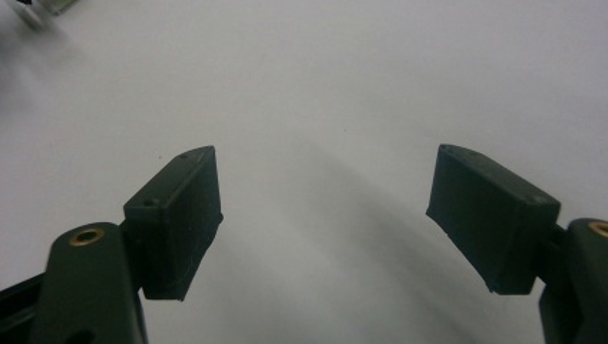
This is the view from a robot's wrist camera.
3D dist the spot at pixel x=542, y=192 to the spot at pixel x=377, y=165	8.3 centimeters
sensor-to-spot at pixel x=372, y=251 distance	13.3 centimeters
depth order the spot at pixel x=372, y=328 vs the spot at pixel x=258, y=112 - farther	the spot at pixel x=258, y=112
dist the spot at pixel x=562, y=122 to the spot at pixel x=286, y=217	13.2 centimeters
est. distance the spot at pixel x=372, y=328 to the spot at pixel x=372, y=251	3.0 centimeters
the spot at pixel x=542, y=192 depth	7.0 centimeters
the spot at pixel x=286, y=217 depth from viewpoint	15.0 centimeters
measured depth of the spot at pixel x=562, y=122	13.8 centimeters
